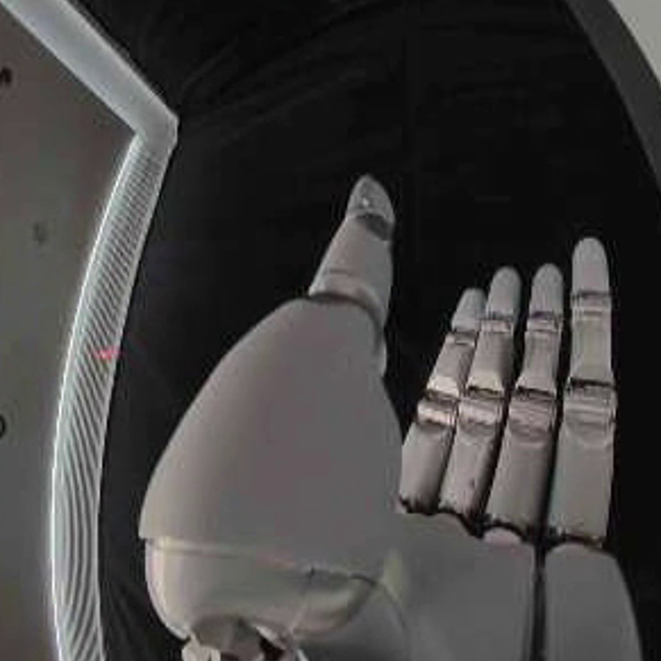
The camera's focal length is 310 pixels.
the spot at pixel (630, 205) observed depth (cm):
41
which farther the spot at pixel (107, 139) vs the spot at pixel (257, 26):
spot at pixel (107, 139)
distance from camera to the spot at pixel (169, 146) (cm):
161
